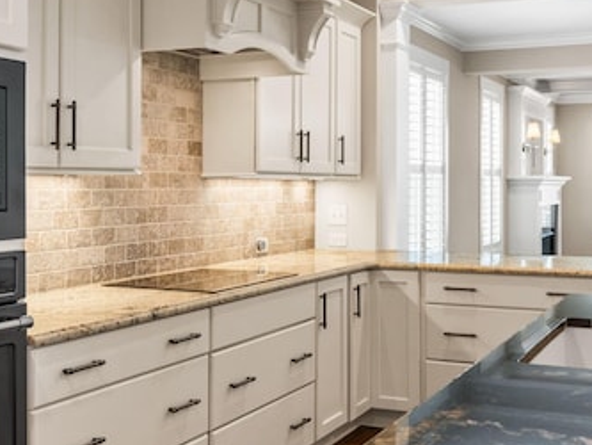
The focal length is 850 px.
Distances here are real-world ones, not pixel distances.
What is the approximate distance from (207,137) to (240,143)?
176mm

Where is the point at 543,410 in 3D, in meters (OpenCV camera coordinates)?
(0.40, 0.30, 1.40)

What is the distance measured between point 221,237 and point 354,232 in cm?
113

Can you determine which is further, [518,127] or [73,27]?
[518,127]

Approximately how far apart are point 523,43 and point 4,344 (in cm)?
664

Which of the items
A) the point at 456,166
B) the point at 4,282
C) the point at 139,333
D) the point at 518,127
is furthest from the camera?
the point at 518,127

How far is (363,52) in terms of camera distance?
16.7 ft

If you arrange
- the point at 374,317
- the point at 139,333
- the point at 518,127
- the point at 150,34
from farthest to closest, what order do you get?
the point at 518,127, the point at 374,317, the point at 150,34, the point at 139,333

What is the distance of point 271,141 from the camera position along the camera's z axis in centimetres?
407

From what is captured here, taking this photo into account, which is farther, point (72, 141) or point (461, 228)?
point (461, 228)

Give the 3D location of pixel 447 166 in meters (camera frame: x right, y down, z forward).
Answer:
(1.29, -0.48, 7.23)

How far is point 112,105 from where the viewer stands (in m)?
3.06

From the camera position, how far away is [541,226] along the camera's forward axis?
957 centimetres

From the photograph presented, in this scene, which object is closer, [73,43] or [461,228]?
[73,43]

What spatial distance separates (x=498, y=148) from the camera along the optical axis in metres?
8.88

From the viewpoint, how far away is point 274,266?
4182 mm

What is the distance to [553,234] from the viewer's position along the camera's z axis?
11.5 meters

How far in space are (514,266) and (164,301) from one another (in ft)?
6.67

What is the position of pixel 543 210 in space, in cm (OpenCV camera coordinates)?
(295, -14, 1013)

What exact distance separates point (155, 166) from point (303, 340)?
1.00m

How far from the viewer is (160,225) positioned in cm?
378

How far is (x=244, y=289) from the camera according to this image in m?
3.29

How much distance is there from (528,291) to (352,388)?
100cm
